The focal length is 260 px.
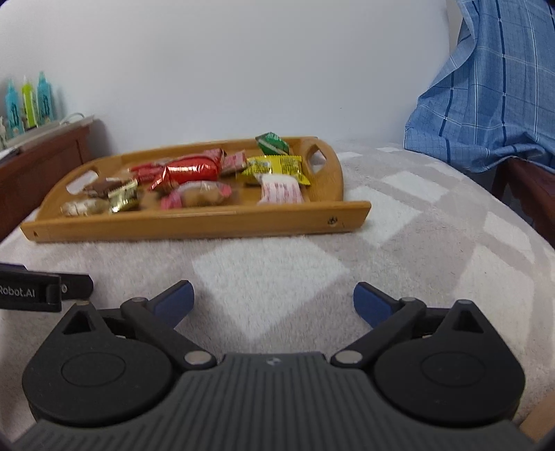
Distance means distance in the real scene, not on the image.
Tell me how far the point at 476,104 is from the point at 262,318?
2.253 feet

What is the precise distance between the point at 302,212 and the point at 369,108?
1.801 feet

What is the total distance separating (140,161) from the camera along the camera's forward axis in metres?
0.405

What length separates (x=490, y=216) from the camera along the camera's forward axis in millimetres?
243

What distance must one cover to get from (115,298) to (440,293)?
231 millimetres

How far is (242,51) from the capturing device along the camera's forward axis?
0.533 meters

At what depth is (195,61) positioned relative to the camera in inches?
21.26

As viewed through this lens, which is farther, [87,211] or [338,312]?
[87,211]

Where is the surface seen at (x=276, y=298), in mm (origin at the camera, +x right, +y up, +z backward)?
(1, -49, -158)

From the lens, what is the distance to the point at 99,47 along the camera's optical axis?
1.579ft

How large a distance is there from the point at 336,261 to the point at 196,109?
0.581 m

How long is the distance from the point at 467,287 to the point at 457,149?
0.451 meters

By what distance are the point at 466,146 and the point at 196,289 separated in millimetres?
592

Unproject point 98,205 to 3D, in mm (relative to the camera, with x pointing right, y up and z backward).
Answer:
(-194, 17, -238)

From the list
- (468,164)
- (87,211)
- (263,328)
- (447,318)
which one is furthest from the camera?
(468,164)

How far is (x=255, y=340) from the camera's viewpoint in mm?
133

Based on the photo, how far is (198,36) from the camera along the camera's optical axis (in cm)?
50.6

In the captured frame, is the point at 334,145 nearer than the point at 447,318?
No

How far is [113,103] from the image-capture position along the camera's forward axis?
0.576 meters

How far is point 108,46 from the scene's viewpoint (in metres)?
0.486

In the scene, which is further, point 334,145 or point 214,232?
point 334,145

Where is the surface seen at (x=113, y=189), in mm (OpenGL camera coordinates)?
(-206, 41, -285)

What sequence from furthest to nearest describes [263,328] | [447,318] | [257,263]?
[257,263] → [263,328] → [447,318]
